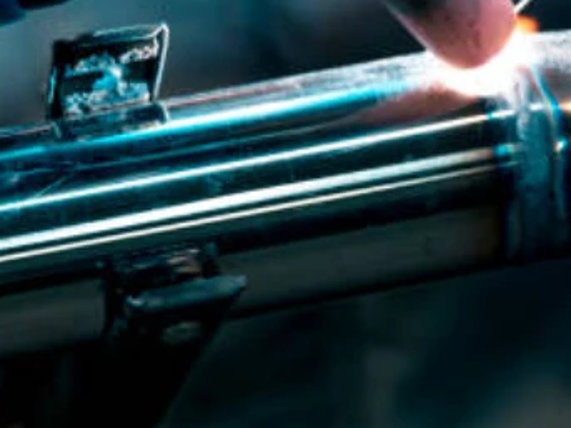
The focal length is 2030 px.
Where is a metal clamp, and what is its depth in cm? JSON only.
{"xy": [105, 72], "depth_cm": 47.8}
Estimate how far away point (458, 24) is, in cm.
47.7
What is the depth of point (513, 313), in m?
0.75
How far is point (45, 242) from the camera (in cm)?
44.5
